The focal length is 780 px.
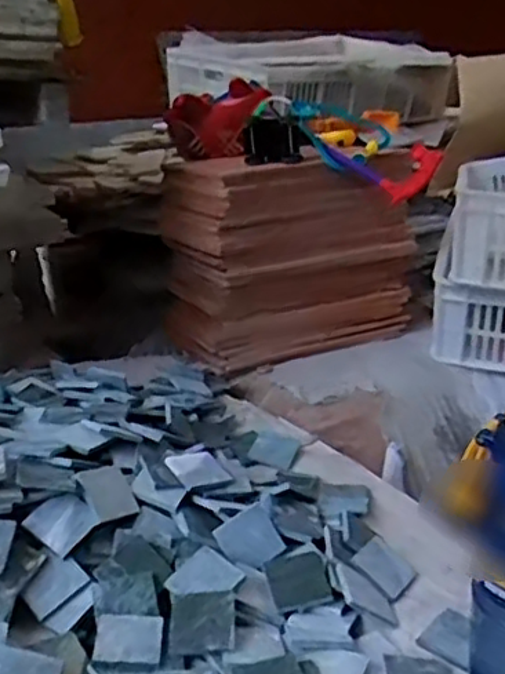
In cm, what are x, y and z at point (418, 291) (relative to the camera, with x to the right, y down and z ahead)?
(44.0, -12.1, 204.4)

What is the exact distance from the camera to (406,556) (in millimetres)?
746

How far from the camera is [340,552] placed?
0.698 m

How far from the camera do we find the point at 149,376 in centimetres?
110.8

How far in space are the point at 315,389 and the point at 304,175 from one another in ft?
1.090

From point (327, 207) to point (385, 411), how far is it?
0.347 meters

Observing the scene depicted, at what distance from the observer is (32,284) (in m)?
2.337

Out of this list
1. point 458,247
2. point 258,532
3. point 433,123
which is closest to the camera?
point 258,532

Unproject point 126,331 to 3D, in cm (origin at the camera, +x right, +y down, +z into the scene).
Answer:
(-27.5, -1.3, 171.0)

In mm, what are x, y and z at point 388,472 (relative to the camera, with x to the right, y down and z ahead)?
(192, 190, 1107)

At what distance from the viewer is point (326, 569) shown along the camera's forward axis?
0.675m

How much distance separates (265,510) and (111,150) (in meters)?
1.204

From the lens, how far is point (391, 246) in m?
1.366

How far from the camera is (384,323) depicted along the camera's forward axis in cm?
138.7

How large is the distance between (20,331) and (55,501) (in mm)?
616

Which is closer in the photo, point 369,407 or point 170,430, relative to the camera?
point 170,430

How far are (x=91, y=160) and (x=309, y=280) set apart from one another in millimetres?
677

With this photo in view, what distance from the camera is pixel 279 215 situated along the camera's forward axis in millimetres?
1210

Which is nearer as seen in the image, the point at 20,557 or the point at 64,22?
the point at 20,557

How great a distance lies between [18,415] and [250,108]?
0.734 meters

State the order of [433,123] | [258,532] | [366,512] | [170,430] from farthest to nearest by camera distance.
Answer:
[433,123]
[170,430]
[366,512]
[258,532]

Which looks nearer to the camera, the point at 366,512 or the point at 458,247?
the point at 366,512

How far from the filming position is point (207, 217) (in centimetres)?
115.6
